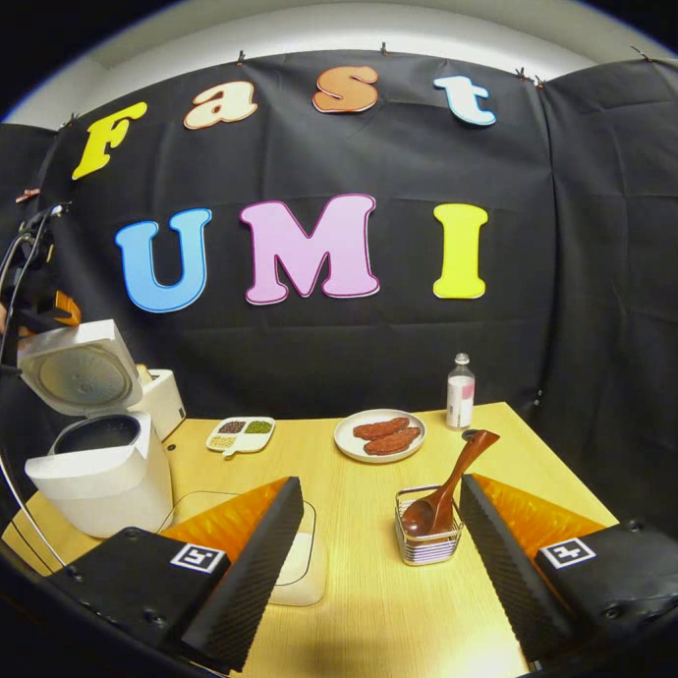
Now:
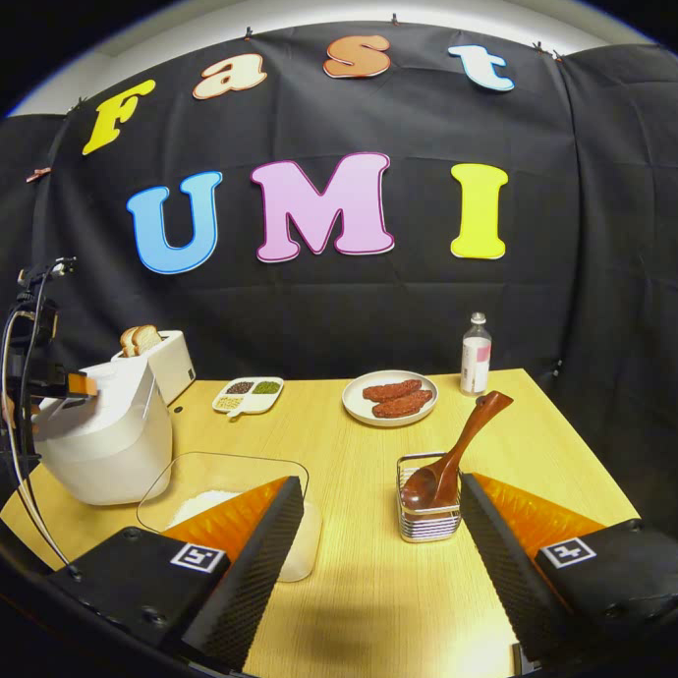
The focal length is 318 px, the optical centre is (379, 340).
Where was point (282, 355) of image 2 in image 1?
[271, 396]
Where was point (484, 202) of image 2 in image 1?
[465, 242]
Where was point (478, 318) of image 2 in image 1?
[461, 359]
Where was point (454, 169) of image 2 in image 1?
[436, 210]
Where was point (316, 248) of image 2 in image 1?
[304, 291]
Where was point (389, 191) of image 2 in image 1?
[374, 233]
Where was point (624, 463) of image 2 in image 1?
[609, 482]
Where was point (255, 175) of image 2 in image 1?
[245, 215]
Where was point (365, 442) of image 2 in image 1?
[359, 478]
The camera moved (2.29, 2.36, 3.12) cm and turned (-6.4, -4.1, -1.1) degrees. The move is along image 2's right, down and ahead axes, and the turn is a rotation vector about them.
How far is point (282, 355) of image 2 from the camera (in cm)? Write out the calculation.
In image 1: (271, 396)
Lens distortion: too large to triangulate
Depth by eye: about 86.5 cm
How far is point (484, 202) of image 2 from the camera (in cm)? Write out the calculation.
In image 1: (465, 242)
Lens distortion: too large to triangulate
Depth by eye: about 75.9 cm
